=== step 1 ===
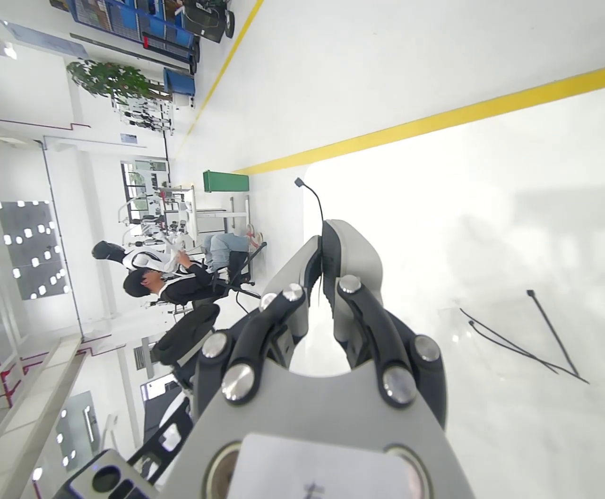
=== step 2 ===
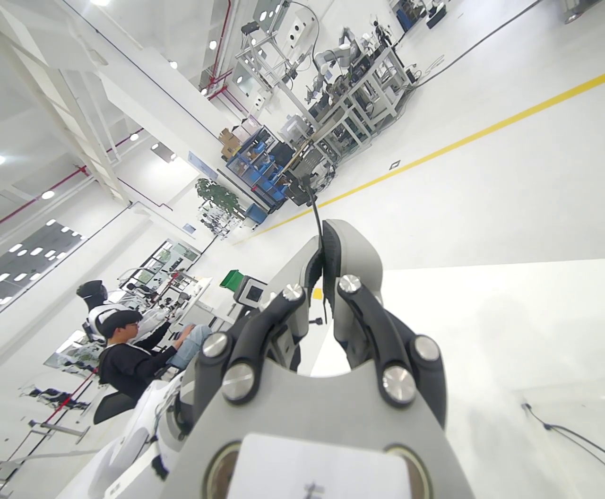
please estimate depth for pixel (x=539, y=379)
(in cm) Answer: Approximately 24cm
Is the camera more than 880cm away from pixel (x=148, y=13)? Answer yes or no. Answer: No
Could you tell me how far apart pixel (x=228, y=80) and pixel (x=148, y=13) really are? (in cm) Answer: Approximately 220cm
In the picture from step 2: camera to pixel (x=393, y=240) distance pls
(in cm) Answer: Approximately 162cm
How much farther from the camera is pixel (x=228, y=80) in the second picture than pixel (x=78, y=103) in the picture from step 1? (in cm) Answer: 180cm
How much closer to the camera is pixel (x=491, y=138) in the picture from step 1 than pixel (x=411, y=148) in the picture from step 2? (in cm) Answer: 216cm
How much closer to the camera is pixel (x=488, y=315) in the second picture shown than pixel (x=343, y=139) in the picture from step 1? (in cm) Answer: 96cm
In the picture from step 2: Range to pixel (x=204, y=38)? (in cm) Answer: Approximately 540cm
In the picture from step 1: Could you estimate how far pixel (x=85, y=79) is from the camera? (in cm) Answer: Approximately 363cm
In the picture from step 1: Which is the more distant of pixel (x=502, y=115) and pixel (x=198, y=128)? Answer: Pixel (x=198, y=128)
